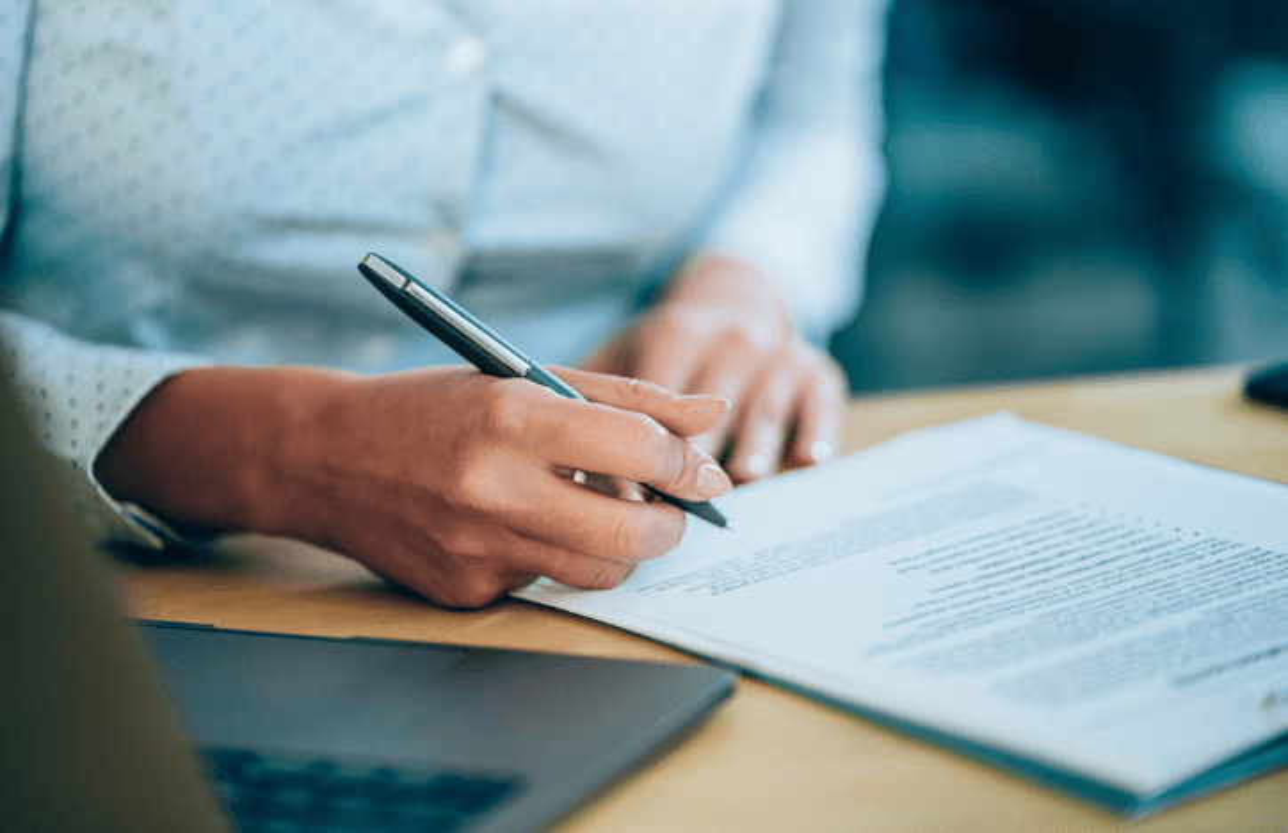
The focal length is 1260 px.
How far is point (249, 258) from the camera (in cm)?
57.1
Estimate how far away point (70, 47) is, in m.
0.52
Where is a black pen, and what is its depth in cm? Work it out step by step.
Pixel: (483, 347)
Endpoints: (365, 258), (724, 525)
Size in pixels = √((724 − 365)² + (525 − 258)²) = 447 px
True size ≈ 13.5 cm
Distance from the camera = focal length × true size ÷ size in pixels = 1260 × 13.5 ÷ 447 = 38.1 cm
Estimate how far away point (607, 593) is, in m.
0.39
